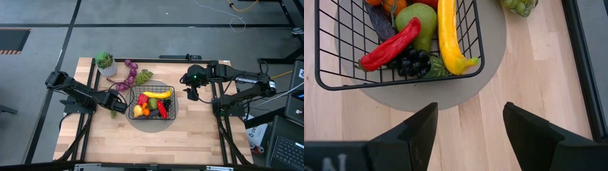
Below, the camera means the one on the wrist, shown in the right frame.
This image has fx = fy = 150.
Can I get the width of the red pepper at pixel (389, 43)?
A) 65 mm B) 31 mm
B
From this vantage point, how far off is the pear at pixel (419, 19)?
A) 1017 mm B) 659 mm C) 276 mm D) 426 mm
C
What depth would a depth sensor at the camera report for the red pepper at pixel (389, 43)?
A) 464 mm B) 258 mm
B
